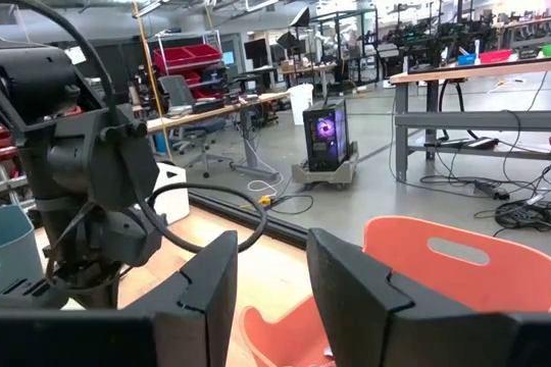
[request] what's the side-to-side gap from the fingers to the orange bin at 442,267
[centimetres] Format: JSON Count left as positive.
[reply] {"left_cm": -17.0}
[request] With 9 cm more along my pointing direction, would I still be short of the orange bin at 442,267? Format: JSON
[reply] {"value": true}
